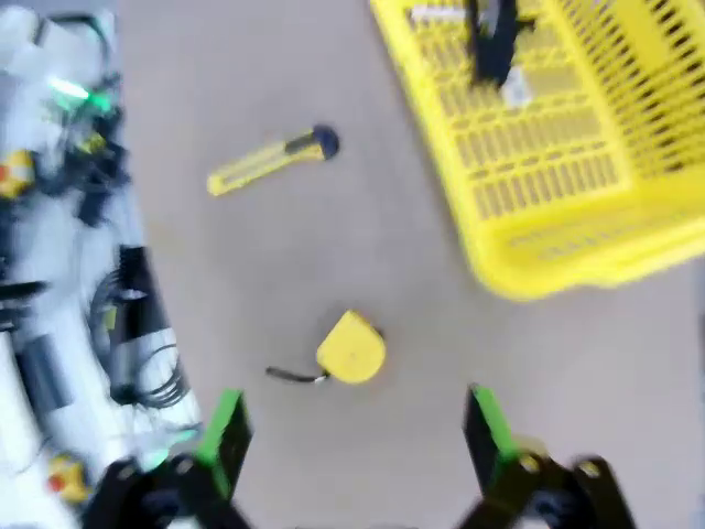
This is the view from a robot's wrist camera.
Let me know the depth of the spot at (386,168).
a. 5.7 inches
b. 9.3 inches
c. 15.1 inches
c
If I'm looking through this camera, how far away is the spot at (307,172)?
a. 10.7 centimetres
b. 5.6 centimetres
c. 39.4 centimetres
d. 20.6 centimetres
c
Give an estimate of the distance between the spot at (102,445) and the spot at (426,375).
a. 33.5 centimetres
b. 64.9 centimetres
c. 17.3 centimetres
b
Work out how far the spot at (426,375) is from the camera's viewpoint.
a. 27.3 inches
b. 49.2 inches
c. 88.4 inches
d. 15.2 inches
d
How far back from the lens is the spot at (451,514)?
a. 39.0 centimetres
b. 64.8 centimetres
a
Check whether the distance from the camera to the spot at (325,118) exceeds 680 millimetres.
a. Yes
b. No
b
